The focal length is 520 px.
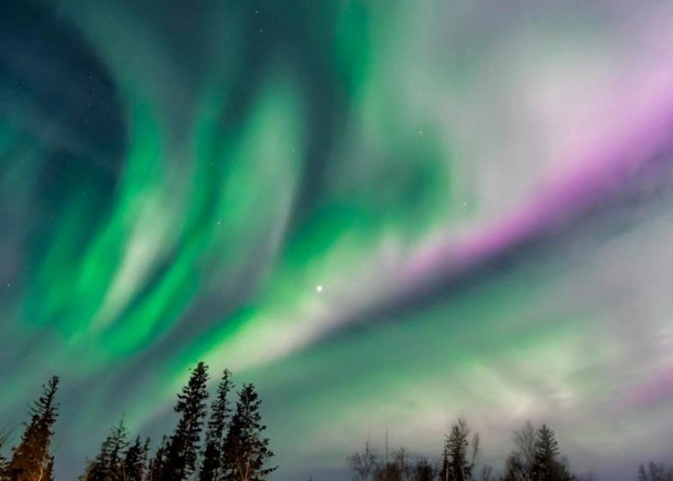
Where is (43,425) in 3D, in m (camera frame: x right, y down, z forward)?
(-25.43, 16.87, 48.36)

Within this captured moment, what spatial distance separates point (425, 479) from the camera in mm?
47886

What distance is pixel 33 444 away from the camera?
46.5m

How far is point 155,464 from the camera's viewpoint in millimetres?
46624

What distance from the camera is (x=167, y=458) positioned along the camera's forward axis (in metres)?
49.1

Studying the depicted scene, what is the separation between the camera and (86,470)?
4288cm

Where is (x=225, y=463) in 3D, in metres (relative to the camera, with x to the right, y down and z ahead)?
(-9.60, 20.38, 46.35)

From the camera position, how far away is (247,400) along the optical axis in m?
50.0

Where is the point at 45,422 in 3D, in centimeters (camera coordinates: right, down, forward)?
(-2536, 1675, 4858)

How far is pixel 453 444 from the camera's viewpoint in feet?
206

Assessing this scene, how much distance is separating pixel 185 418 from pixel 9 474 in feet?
47.6

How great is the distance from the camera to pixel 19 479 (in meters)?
43.3

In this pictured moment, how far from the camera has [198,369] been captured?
53.5 meters
